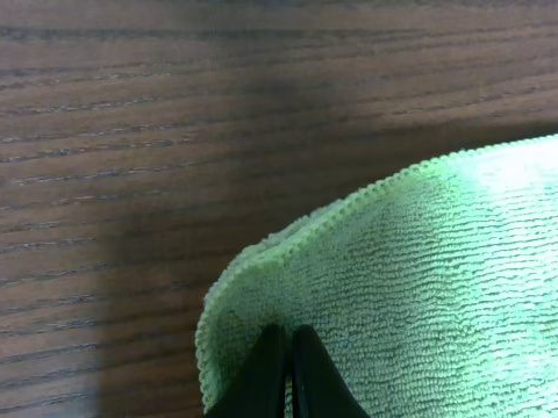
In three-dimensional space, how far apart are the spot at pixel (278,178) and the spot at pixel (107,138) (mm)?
About 47 mm
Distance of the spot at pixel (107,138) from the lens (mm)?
About 102 mm
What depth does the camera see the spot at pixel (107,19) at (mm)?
About 107 mm
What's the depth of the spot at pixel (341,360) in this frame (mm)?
About 100 mm
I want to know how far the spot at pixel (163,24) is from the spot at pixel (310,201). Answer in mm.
About 66 mm
